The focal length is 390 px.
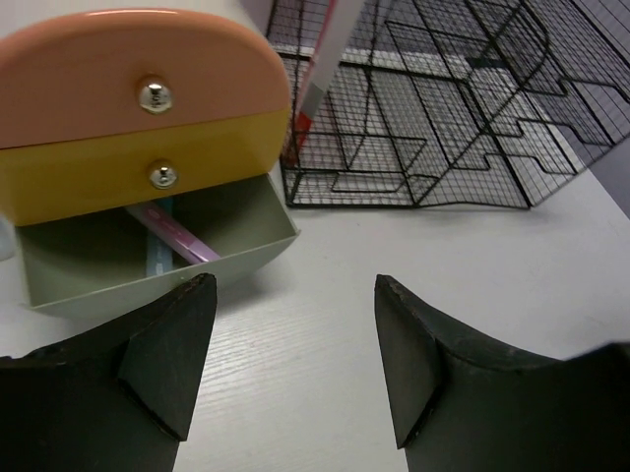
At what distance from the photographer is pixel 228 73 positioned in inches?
10.03

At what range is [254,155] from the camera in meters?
0.34

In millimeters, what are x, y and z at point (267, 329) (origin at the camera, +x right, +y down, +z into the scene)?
(-42, 93, 400)

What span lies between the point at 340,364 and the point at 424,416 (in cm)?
33.0

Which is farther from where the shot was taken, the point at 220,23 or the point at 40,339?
the point at 40,339

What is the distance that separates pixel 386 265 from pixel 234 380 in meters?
0.23

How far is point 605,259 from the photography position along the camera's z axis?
1.960 ft

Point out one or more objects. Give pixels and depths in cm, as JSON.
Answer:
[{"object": "purple pen", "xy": [182, 239], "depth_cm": 36.9}, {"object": "basket", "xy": [443, 109], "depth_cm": 67.7}]

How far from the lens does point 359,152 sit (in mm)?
562

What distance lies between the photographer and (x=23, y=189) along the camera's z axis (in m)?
0.26

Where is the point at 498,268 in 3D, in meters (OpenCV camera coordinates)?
(0.262, 0.040, 0.527)

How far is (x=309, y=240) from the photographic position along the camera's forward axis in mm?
468

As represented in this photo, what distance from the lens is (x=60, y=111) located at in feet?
0.74

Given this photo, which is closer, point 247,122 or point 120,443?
point 120,443

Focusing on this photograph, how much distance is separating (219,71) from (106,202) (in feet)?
0.45

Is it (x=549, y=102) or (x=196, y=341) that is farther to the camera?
(x=549, y=102)

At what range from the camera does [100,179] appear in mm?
278

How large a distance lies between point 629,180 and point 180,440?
2.839ft
